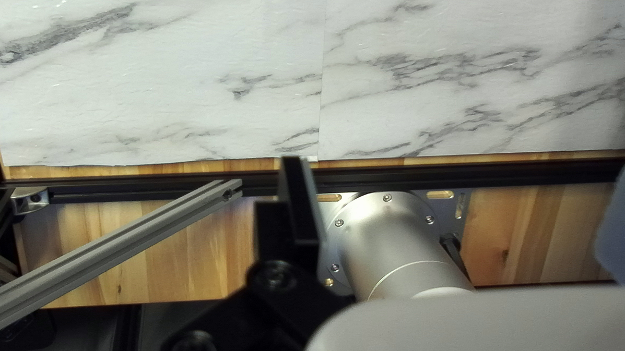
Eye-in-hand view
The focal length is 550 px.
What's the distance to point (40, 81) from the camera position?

Point (40, 81) sits about 18.3 in away.

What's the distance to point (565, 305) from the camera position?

Point (565, 305) sits about 3.2 in away.

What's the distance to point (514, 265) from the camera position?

Point (514, 265) sits about 26.1 in away.

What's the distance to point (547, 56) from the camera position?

Point (547, 56) sits about 22.0 in away.

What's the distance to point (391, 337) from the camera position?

Point (391, 337) sits about 2.9 in away.

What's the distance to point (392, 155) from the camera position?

Point (392, 155) sits about 22.5 in away.

